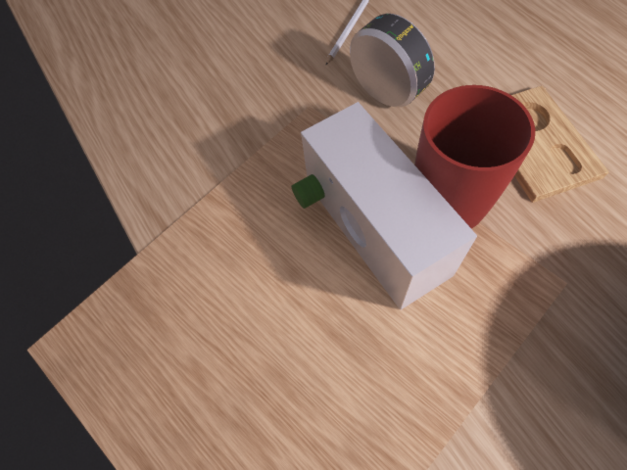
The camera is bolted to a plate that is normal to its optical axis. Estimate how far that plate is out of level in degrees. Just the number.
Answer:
26
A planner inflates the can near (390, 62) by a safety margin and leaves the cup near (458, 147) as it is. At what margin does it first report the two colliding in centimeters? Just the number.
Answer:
6.1
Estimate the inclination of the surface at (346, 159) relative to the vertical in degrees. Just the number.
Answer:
90
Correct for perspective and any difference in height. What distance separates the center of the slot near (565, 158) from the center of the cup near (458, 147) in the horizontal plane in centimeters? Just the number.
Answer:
11.5
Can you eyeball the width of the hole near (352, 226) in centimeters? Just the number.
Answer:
4.0
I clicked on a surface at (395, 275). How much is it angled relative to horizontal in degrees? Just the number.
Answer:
90
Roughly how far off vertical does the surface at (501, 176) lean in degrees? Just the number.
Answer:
1
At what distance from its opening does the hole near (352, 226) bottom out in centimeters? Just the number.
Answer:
0.5
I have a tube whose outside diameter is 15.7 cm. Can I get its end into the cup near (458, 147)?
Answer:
No
